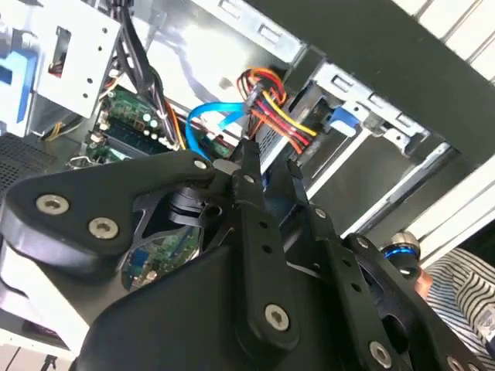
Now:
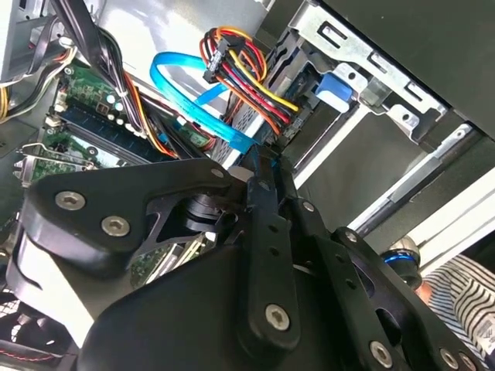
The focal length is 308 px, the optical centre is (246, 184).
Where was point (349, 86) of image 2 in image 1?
[354, 117]
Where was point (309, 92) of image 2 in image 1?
[324, 121]
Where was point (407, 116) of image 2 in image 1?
[399, 137]
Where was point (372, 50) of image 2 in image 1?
[371, 93]
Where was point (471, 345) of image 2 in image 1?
[472, 333]
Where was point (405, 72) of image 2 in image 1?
[396, 108]
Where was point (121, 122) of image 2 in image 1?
[155, 137]
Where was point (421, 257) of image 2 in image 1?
[422, 251]
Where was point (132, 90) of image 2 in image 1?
[170, 112]
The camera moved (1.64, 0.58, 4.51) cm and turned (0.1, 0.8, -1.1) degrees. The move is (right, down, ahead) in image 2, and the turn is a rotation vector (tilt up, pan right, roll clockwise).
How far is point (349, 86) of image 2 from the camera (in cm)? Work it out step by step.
In image 1: (354, 117)
Lens distortion: small
With the camera's turn undone = (354, 117) rotated by (-0.1, -0.8, 1.1) degrees = (350, 120)
Disparity in y = 120 - 86 = 34 px
Pixels from centre = 120 - 184 = -64 px
Depth = (focal length * move down - pixels from centre * move ahead) / disparity = (308 * 0.58 - (-64) * 4.51) / 34 = (178.64 - (-288.64)) / 34 = 467.28 / 34 = 13.7 cm
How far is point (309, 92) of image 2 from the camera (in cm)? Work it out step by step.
In image 1: (324, 121)
Lens distortion: small
With the camera's turn undone = (324, 121) rotated by (-0.1, -0.8, 1.1) degrees = (321, 123)
Disparity in y = 123 - 92 = 31 px
Pixels from centre = 123 - 184 = -61 px
Depth = (focal length * move down - pixels from centre * move ahead) / disparity = (308 * 0.58 - (-61) * 4.51) / 31 = (178.64 - (-275.11)) / 31 = 453.75 / 31 = 14.6 cm
